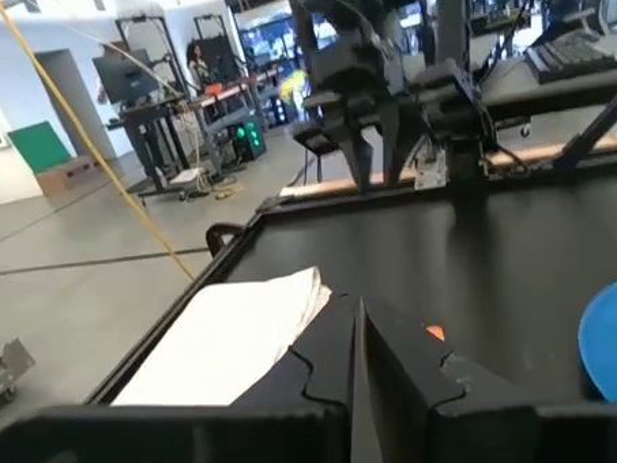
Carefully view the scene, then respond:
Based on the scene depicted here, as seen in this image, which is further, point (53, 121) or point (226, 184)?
point (53, 121)

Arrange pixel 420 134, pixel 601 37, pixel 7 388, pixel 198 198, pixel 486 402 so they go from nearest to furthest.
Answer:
pixel 486 402 < pixel 420 134 < pixel 601 37 < pixel 7 388 < pixel 198 198

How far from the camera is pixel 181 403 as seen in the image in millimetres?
379

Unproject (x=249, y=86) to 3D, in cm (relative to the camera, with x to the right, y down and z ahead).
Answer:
(-67.8, -168.2, 516.0)

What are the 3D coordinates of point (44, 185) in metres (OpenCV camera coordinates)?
(-3.598, -0.620, 6.055)

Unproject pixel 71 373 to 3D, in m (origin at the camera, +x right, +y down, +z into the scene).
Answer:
(-1.126, 0.677, 2.091)

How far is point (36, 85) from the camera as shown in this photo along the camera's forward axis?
597.3 centimetres

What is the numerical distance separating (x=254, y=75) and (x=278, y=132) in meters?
0.827

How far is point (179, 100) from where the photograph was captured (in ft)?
14.194

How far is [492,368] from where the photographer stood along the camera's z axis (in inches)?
14.19

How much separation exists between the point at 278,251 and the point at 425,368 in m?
0.624

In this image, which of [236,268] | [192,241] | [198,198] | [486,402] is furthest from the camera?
[198,198]

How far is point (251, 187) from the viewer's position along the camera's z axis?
4156mm

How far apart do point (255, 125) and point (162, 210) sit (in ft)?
4.758

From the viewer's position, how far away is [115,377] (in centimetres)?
46.5

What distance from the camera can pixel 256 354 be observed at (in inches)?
15.75

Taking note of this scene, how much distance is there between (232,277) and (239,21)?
517.7cm

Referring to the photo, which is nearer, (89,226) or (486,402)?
(486,402)

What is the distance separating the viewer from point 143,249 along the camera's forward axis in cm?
336.3

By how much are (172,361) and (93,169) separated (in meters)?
6.710

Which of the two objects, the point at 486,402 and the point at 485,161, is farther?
the point at 485,161

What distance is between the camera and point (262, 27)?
5143 millimetres

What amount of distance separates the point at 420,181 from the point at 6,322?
3.057 metres
